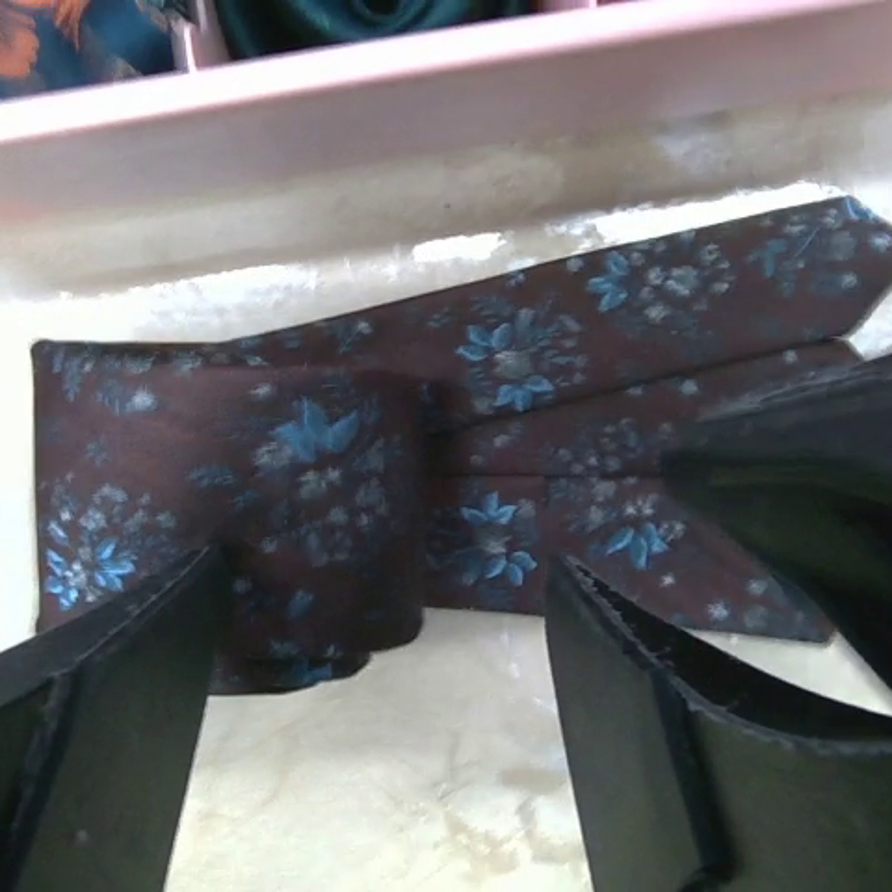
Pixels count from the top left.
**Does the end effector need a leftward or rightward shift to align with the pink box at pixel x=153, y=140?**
Left.

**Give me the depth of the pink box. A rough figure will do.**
12 cm.

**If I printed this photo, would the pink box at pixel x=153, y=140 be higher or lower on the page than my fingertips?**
Higher.

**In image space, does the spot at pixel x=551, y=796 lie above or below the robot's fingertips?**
Below.

